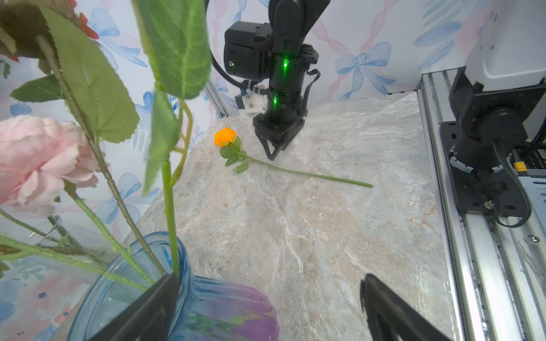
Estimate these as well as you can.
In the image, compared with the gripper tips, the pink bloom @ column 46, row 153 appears higher.
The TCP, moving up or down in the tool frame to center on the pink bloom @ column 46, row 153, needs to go 4.0cm up.
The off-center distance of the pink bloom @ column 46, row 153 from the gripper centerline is 15.7cm left.
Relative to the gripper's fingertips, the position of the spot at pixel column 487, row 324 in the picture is lower.
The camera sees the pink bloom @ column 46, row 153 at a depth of 13.6cm.
